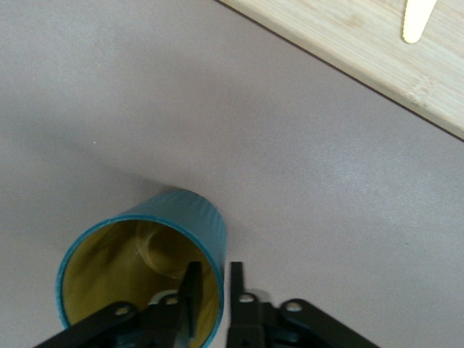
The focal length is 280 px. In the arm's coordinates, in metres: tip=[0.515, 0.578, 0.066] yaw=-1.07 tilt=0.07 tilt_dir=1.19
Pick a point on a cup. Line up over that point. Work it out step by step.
Cup: at (155, 261)
Where the gripper would land: (215, 277)
Error right in the image ≈ -0.052 m
Error up in the image ≈ -0.009 m (as if seen from straight overhead; perspective puts the point's pixel above the landing spot)
Image right, in the arm's axes = (cos(yaw), sin(yaw)) = (cos(-1.07), sin(-1.07)) = (0.480, -0.877)
Image up, in the arm's axes = (-sin(yaw), cos(yaw)) = (0.877, 0.480)
Move = error right × image right + error up × image up = -0.052 × (0.480, -0.877) + (-0.009) × (0.877, 0.480) = (-0.033, 0.041) m
Target = tip + move = (0.515, 0.578) + (-0.033, 0.041) = (0.482, 0.619) m
Length of the move = √((-0.033)² + 0.041²) = 0.053 m
Already lined up (within 0.02 m)? 0.053 ≥ 0.02, so no
